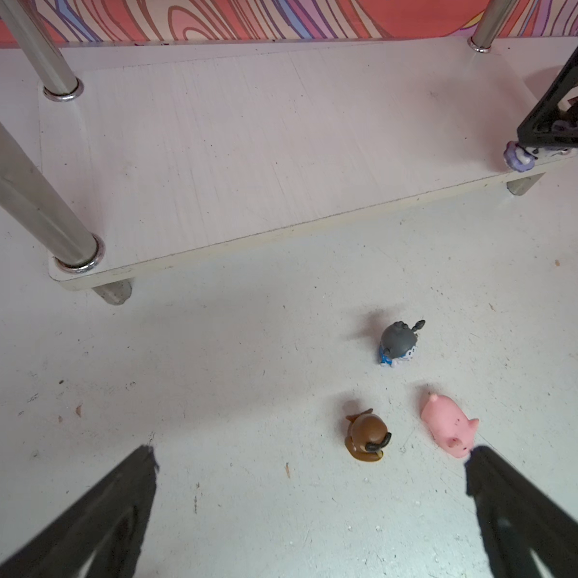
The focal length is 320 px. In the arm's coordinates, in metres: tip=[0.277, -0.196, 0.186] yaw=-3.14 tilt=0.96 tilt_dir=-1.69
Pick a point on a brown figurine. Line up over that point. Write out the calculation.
Brown figurine: at (368, 438)
Going straight down, the gripper lands at: (271, 464)
Gap right in the image ~ 0.064 m
Gap up in the image ~ 0.016 m
Image right, in the arm's axes = (cos(yaw), sin(yaw)) = (cos(-3.14), sin(-3.14)) = (-1.000, -0.002)
Image up, in the arm's axes = (-sin(yaw), cos(yaw)) = (0.002, -1.000)
Move = gap right * image right + gap up * image up = 0.064 * (-1.000, -0.002) + 0.016 * (0.002, -1.000) = (-0.064, -0.016) m
Goal = tip + move = (0.277, -0.196) + (-0.064, -0.016) = (0.213, -0.212) m
Length of the move = sqrt((-0.064)**2 + (-0.016)**2) = 0.066 m
Lined up before moving (within 0.02 m)? 0.066 >= 0.02, so no
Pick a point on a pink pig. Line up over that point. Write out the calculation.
Pink pig: at (448, 424)
Going straight down, the gripper lands at: (271, 464)
Gap right in the image ~ 0.135 m
Gap up in the image ~ 0.027 m
Image right, in the arm's axes = (cos(yaw), sin(yaw)) = (cos(-3.14), sin(-3.14)) = (-1.000, -0.002)
Image up, in the arm's axes = (-sin(yaw), cos(yaw)) = (0.002, -1.000)
Move = gap right * image right + gap up * image up = 0.135 * (-1.000, -0.002) + 0.027 * (0.002, -1.000) = (-0.135, -0.027) m
Goal = tip + move = (0.277, -0.196) + (-0.135, -0.027) = (0.142, -0.223) m
Length of the move = sqrt((-0.135)**2 + (-0.027)**2) = 0.138 m
Lined up before moving (within 0.02 m)? 0.138 >= 0.02, so no
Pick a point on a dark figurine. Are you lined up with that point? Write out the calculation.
Dark figurine: at (400, 338)
Going straight down, the gripper lands at: (271, 464)
Gap right in the image ~ 0.095 m
Gap up in the image ~ 0.084 m
Image right, in the arm's axes = (cos(yaw), sin(yaw)) = (cos(-3.14), sin(-3.14)) = (-1.000, -0.002)
Image up, in the arm's axes = (-sin(yaw), cos(yaw)) = (0.002, -1.000)
Move = gap right * image right + gap up * image up = 0.095 * (-1.000, -0.002) + 0.084 * (0.002, -1.000) = (-0.095, -0.084) m
Goal = tip + move = (0.277, -0.196) + (-0.095, -0.084) = (0.182, -0.280) m
Length of the move = sqrt((-0.095)**2 + (-0.084)**2) = 0.127 m
Lined up (within 0.02 m)? 0.127 >= 0.02, so no
